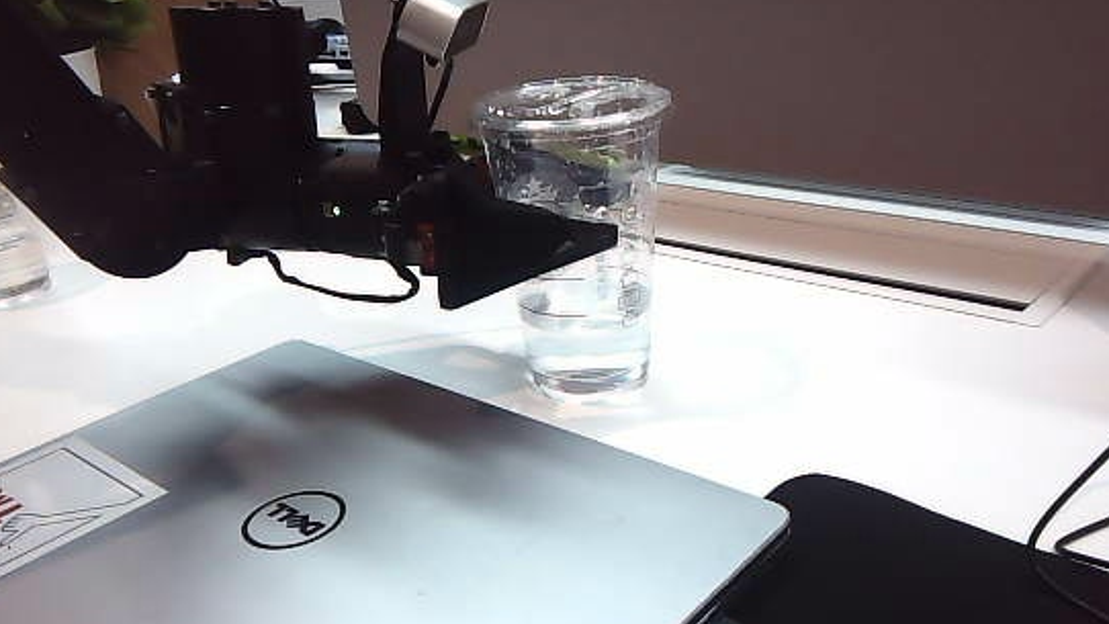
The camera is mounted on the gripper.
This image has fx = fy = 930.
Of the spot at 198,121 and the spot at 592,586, the spot at 198,121 is higher.
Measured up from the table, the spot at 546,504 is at 2.0 centimetres.
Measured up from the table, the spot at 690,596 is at 2.0 centimetres.
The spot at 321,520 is 1.9 centimetres above the table.
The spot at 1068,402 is 0.0 centimetres above the table.
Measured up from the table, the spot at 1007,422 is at 0.0 centimetres.
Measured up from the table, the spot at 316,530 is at 1.9 centimetres.
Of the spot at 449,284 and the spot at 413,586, the spot at 413,586 is lower.
